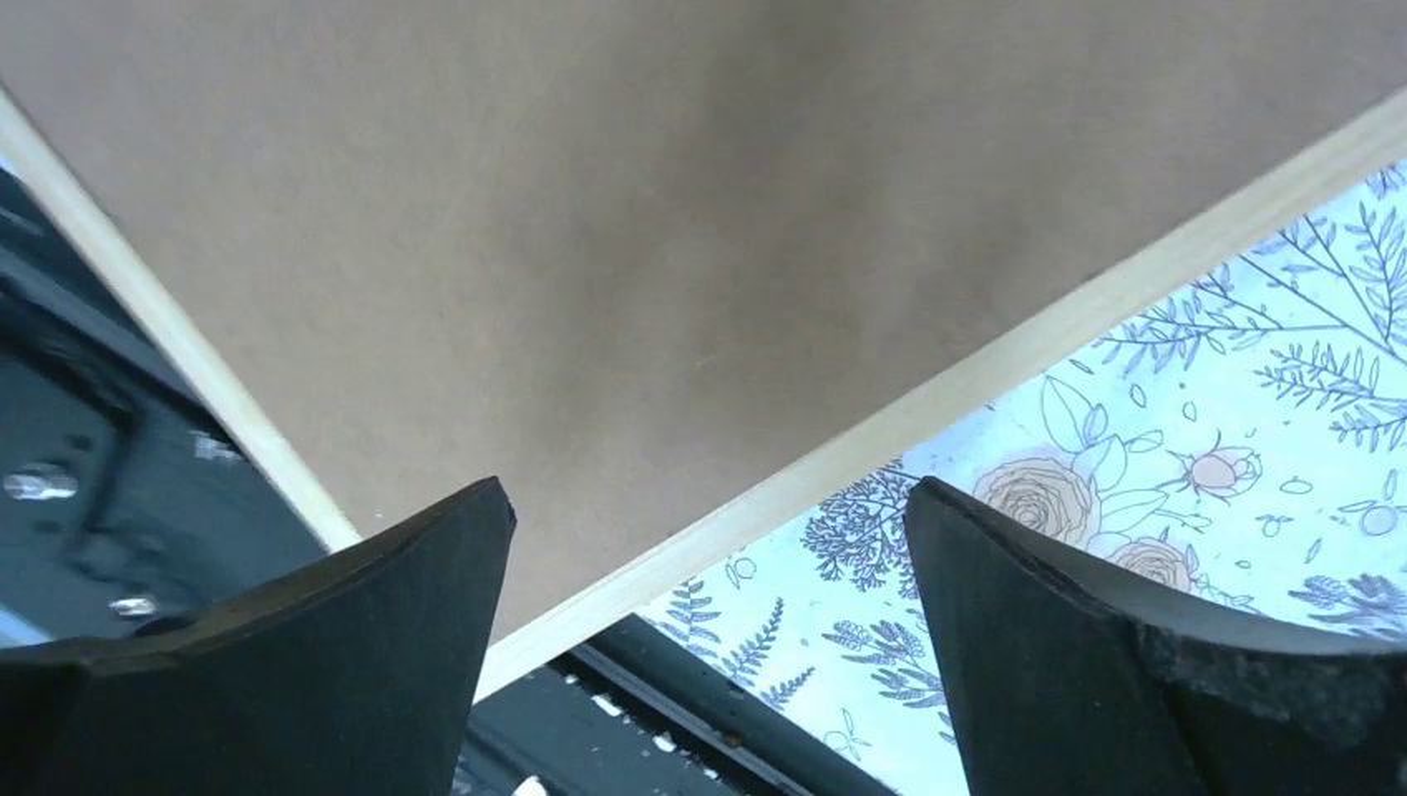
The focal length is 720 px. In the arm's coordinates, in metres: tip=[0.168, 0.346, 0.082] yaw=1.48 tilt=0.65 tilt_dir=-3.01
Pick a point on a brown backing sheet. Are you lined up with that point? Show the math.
Brown backing sheet: at (569, 244)
Where the gripper would land if lowered straight down: (746, 413)
Offset right in the image ~ -0.052 m
Offset up in the image ~ 0.050 m
Image right, in the arm's axes = (cos(yaw), sin(yaw)) = (cos(1.48), sin(1.48)) = (0.091, 0.996)
Image up, in the arm's axes = (-sin(yaw), cos(yaw)) = (-0.996, 0.091)
Move = offset right * image right + offset up * image up = -0.052 * (0.091, 0.996) + 0.050 * (-0.996, 0.091) = (-0.055, -0.047) m
Goal = tip + move = (0.168, 0.346) + (-0.055, -0.047) = (0.113, 0.299) m
Length of the move = sqrt((-0.055)**2 + (-0.047)**2) = 0.072 m
Lined up (within 0.02 m)? 0.072 >= 0.02, so no
